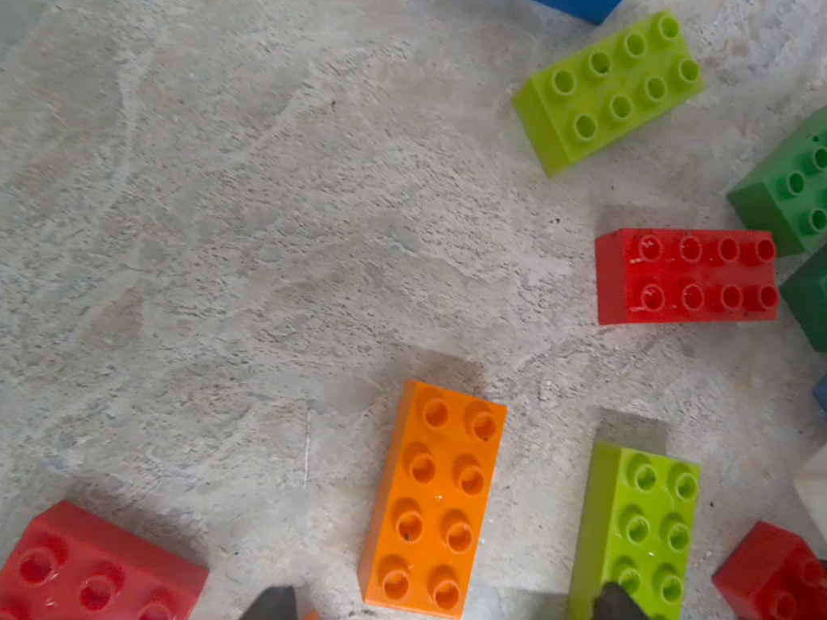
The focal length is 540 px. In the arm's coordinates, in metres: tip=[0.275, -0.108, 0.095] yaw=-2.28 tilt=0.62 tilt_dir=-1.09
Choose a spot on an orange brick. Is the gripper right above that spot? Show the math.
Orange brick: at (432, 500)
Where the gripper would land: (386, 504)
Gap right in the picture ≈ 0.013 m
Gap up in the picture ≈ 0.000 m
Picture right, in the arm's axes = (cos(yaw), sin(yaw)) = (cos(-2.28), sin(-2.28)) = (-0.651, -0.759)
Picture up, in the arm's axes = (-sin(yaw), cos(yaw)) = (0.759, -0.651)
Move = gap right * picture right + gap up * picture up = 0.013 * (-0.651, -0.759) + 0.000 * (0.759, -0.651) = (-0.008, -0.010) m
Target = tip + move = (0.275, -0.108) + (-0.008, -0.010) = (0.267, -0.118) m
Length of the move = sqrt((-0.008)^2 + (-0.010)^2) = 0.013 m
Lined up (within 0.02 m)? 0.013 < 0.02, so yes
